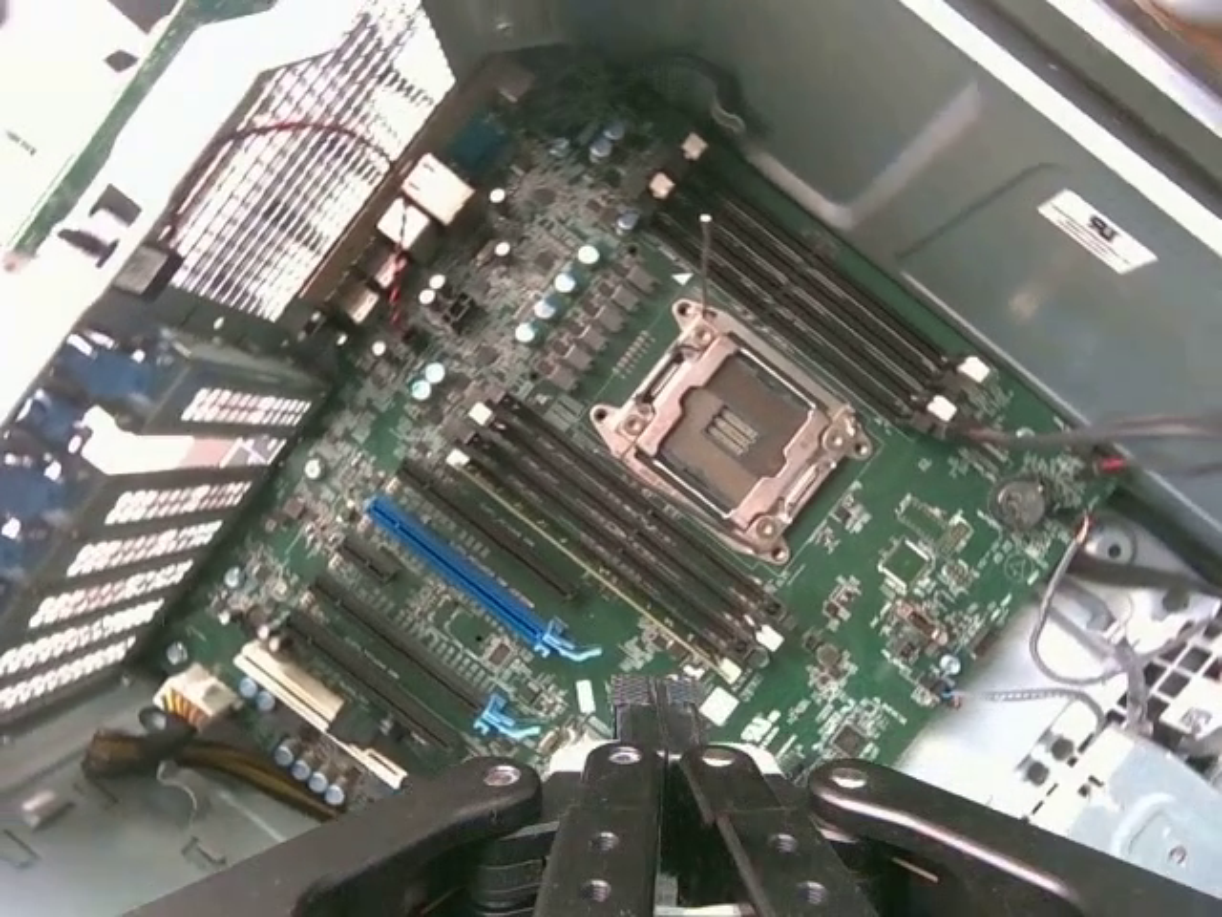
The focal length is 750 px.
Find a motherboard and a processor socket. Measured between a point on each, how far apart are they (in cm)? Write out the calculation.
Motherboard: pixel (634, 434), depth ≈ 31.5 cm
Processor socket: pixel (728, 428), depth ≈ 32.0 cm
Gap across the image ≈ 4.0 cm
Depth gap = 32.0 − 31.5 = 0.5 cm
Straight-line distance = √(gap across the image² + depth gap²) = √(4.0² + 0.5²) = 4.0 cm
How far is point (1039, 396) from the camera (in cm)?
31.9
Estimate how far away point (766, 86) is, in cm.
26.6
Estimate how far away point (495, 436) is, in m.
0.32
